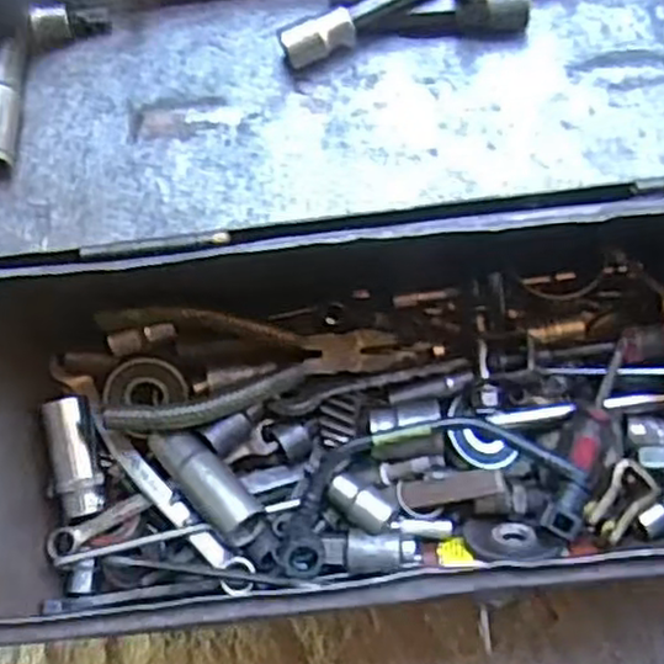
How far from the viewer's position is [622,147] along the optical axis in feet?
1.332

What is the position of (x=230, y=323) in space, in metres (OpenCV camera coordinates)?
(-0.054, -0.005, 0.464)

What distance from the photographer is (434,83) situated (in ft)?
1.415

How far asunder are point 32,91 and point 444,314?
0.253 m

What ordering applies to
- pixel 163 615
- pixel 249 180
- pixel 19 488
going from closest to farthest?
1. pixel 163 615
2. pixel 249 180
3. pixel 19 488

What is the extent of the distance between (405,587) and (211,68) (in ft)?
0.903

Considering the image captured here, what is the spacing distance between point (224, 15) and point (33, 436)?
251mm

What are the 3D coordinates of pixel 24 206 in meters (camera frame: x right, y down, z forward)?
(-0.150, -0.061, 0.421)

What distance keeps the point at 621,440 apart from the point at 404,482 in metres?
0.122

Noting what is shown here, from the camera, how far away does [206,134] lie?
0.427m

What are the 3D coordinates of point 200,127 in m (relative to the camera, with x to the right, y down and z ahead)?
(-0.066, -0.103, 0.428)

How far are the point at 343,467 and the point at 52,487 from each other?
15.9 cm

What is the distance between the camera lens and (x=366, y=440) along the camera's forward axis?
17.58 inches

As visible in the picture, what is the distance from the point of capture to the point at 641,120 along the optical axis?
0.412m

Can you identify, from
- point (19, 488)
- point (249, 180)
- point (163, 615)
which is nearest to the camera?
point (163, 615)

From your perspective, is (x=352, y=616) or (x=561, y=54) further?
(x=352, y=616)

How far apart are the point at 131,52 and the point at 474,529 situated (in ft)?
1.018

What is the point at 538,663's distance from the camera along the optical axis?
47.9cm

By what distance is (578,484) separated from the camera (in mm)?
433

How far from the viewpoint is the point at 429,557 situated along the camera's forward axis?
0.459 meters

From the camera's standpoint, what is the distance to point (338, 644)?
48.6 cm

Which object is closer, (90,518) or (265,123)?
(265,123)

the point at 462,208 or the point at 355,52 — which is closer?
the point at 462,208
